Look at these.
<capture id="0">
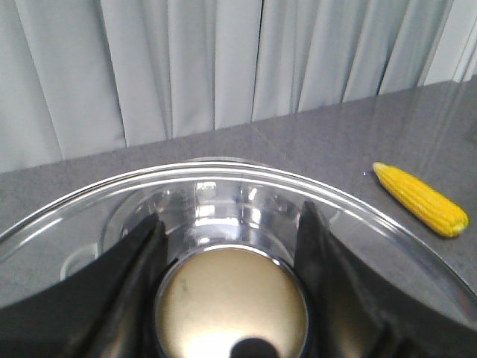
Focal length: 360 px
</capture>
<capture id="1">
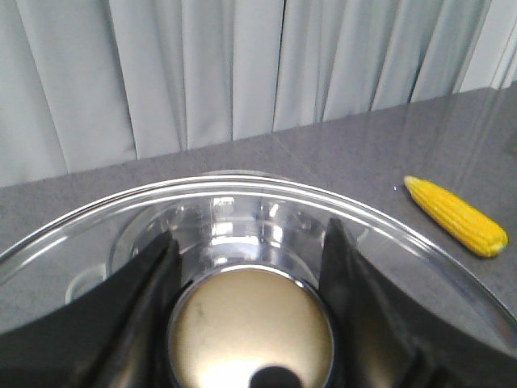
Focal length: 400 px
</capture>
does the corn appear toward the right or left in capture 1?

right

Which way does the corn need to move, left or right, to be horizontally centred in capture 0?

left

